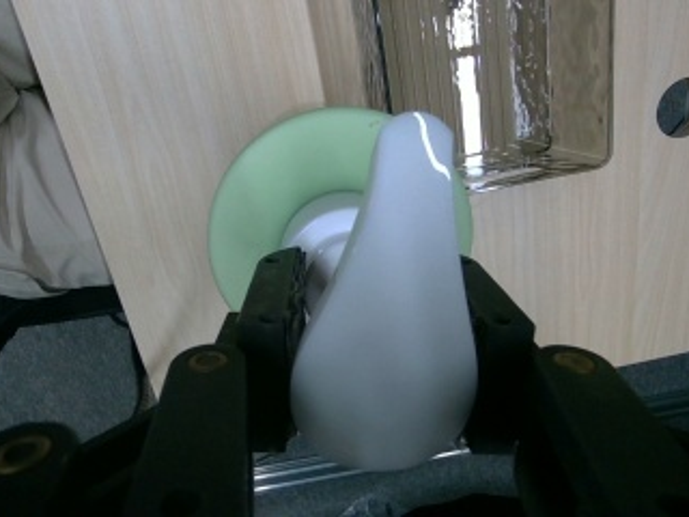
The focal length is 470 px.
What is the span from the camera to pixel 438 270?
76 mm

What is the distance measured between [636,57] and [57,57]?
0.460 metres

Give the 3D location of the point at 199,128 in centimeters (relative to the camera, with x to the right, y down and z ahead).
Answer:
(-11.6, -10.4, 37.0)

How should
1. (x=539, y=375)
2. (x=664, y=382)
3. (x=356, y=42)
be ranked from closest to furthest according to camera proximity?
1. (x=539, y=375)
2. (x=356, y=42)
3. (x=664, y=382)

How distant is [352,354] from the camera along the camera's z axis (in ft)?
0.257

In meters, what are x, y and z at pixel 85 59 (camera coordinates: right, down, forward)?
(-0.197, -0.151, 0.344)

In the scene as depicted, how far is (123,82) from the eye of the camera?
0.353 metres

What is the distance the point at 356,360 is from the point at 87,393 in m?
1.268

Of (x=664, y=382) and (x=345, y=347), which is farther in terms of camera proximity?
(x=664, y=382)

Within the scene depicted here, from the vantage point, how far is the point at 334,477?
1.270 m

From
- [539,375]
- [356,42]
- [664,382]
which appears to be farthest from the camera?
[664,382]

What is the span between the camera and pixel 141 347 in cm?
42.8

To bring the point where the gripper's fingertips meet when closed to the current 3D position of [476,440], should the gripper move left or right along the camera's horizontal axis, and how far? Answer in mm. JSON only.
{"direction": "right", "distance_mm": 20}

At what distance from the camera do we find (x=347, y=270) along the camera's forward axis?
0.252 feet

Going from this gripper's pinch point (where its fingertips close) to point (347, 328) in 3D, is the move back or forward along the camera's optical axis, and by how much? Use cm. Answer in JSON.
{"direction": "back", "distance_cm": 3.5}

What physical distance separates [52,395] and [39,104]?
0.953 meters

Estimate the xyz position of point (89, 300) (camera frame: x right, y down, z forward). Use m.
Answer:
(-0.295, 0.049, 0.527)

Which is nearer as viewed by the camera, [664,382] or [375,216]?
[375,216]

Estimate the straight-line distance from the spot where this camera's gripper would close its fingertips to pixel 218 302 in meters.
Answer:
0.331

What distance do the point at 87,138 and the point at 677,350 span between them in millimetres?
595

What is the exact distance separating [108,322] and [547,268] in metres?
0.987

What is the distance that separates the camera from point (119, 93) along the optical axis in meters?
0.355

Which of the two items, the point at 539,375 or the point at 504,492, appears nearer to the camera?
the point at 539,375

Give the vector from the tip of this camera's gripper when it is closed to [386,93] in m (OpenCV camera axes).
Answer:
(0.023, -0.114, 0.193)

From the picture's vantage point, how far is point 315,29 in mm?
356

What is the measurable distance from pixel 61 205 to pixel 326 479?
108.7cm

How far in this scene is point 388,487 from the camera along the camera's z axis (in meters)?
1.321
